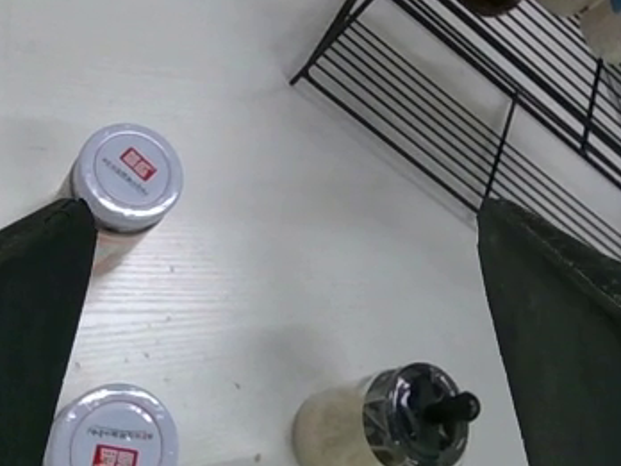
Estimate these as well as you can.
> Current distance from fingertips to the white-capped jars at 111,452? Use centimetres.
Roughly 23.2 centimetres.
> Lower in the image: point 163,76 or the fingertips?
The fingertips.
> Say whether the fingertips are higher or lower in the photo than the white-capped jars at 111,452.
Higher.
